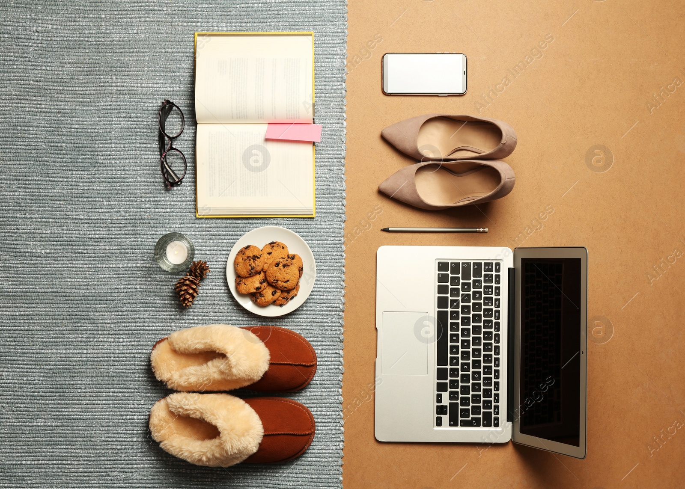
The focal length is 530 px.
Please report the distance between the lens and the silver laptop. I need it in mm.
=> It's 866mm away.
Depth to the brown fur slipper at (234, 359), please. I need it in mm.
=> Maybe 824mm.
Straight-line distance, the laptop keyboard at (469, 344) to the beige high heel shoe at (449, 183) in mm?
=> They're about 272mm apart.
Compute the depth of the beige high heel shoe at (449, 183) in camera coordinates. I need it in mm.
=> 908mm, roughly.
